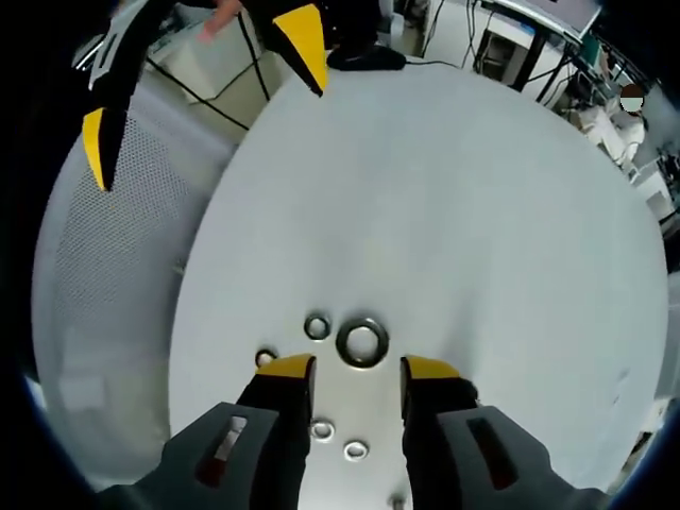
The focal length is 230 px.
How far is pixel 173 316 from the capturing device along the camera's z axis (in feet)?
0.52

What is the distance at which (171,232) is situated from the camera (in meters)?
0.17

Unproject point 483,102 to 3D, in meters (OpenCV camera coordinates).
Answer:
(0.176, -0.204, 0.200)

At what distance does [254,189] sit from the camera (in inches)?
7.04

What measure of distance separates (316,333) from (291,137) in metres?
0.18

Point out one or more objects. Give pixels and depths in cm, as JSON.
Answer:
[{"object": "small washers", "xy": [317, 326], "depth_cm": 14.6}, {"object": "white table", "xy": [478, 213], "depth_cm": 16.0}, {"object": "large washer", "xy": [361, 342], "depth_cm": 14.1}]

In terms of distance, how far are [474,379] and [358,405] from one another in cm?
8.5

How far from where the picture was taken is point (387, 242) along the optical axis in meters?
0.16

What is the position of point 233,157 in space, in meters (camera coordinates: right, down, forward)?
(-0.117, -0.105, 0.193)

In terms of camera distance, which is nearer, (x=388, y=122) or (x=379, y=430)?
(x=379, y=430)

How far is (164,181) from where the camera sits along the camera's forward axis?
152 mm

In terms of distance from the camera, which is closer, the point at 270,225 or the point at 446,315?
the point at 446,315

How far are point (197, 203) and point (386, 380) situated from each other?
23.0 centimetres

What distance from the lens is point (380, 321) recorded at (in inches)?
5.69

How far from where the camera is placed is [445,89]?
0.21 metres

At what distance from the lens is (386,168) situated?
0.17 meters

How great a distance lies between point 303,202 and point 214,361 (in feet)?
0.48

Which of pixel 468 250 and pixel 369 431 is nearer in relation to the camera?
pixel 369 431
